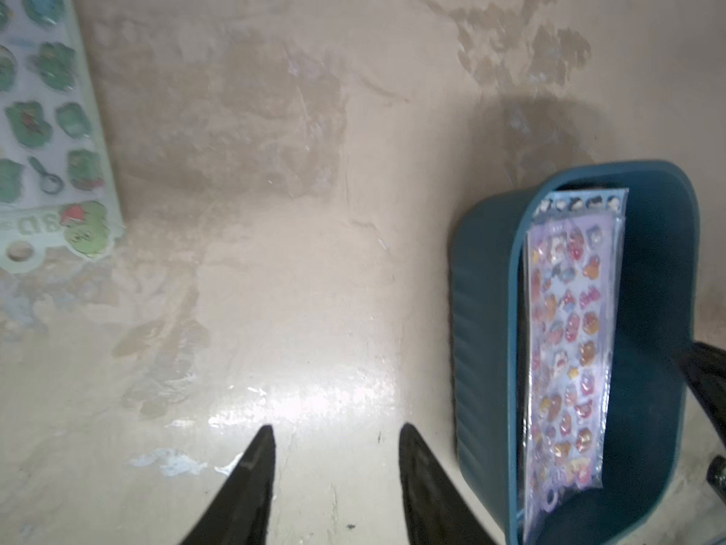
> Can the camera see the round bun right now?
No.
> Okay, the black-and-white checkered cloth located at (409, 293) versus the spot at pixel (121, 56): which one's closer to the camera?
Not in view.
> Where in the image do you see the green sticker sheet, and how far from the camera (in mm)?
(12, 133), 126 millimetres
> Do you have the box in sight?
Yes.
